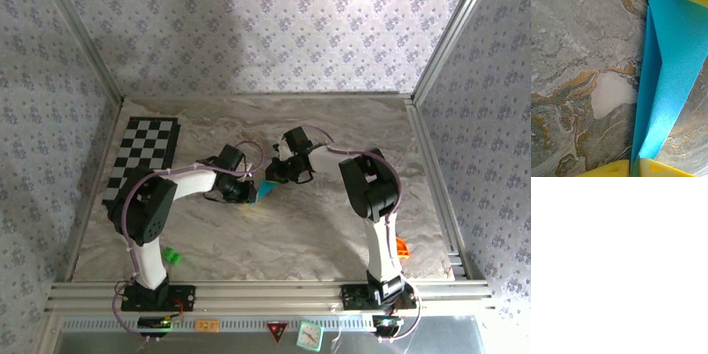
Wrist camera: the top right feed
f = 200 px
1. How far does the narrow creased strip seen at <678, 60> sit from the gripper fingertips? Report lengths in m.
About 0.055 metres.
